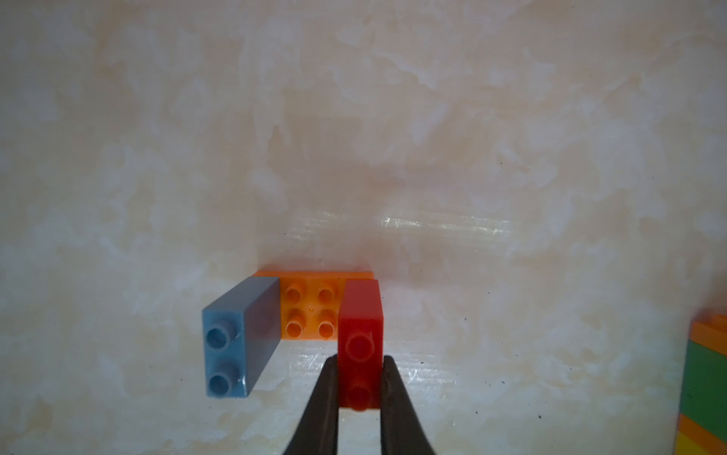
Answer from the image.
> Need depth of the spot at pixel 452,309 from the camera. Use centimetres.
13.7
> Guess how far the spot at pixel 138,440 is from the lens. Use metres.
0.150
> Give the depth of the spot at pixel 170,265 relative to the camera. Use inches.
5.5
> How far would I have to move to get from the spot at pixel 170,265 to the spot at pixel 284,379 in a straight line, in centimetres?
8.7
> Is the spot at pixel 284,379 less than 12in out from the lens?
yes
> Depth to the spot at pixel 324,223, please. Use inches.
5.3
